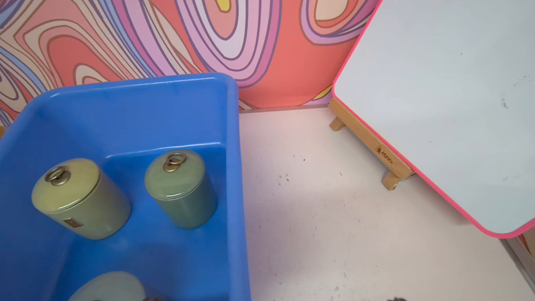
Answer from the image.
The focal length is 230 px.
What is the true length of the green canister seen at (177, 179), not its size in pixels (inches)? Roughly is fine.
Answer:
4 inches
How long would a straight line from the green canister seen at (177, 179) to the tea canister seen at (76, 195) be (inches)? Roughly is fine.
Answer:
5 inches
